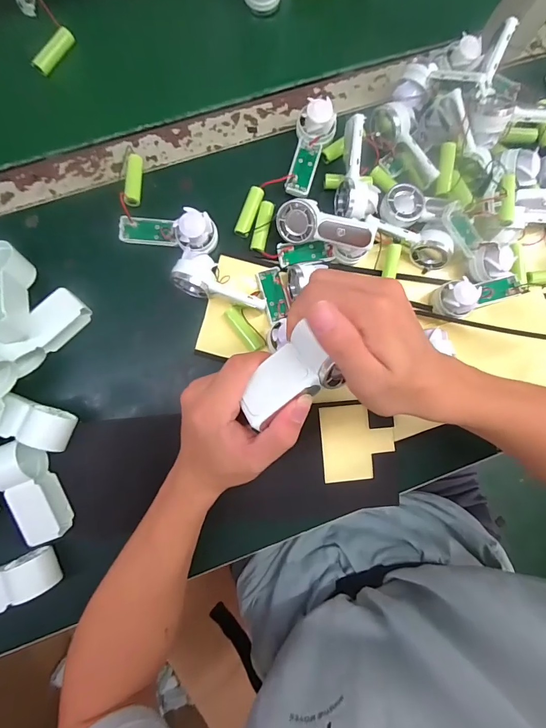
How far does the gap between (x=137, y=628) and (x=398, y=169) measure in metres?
0.493

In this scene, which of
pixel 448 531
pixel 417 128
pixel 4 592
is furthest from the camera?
pixel 448 531

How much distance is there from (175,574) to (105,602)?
57 mm

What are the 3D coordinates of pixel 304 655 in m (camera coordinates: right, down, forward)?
(0.028, 0.252, 0.315)

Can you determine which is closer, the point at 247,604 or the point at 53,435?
the point at 53,435

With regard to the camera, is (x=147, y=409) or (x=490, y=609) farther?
(x=147, y=409)

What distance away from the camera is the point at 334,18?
417 millimetres

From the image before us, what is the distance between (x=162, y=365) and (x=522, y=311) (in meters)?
0.370

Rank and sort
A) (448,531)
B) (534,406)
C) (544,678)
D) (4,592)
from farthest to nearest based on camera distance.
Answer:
(448,531) → (4,592) → (534,406) → (544,678)

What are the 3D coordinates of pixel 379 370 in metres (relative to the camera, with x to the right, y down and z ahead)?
(0.064, 0.004, 0.217)

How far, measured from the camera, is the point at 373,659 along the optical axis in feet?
0.926

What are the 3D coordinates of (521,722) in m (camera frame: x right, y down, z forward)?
(0.132, 0.190, 0.190)

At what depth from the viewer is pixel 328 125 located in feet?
1.184

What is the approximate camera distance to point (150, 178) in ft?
1.242

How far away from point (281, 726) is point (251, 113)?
0.538 m

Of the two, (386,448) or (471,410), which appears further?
(386,448)

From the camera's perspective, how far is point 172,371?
1.217ft

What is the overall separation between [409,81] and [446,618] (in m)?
0.489

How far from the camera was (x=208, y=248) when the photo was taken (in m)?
0.363

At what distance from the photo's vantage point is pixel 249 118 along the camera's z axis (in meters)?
0.388

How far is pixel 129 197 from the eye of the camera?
35.8cm

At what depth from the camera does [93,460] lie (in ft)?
1.285

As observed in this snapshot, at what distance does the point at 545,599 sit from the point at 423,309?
0.869 feet
